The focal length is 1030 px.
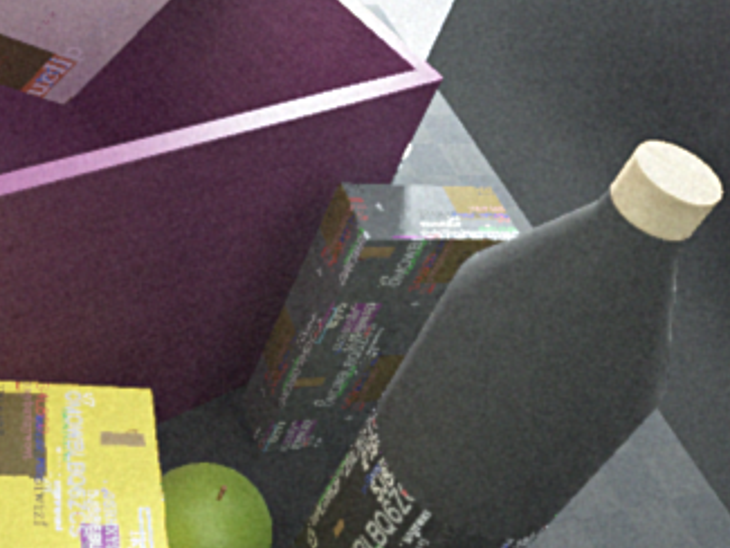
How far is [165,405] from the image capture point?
1.866 ft

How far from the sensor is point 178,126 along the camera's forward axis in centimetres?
66.6

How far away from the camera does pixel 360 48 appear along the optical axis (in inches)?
21.14

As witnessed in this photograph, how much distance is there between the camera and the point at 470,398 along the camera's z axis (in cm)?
37.3

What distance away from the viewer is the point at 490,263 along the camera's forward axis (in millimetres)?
380
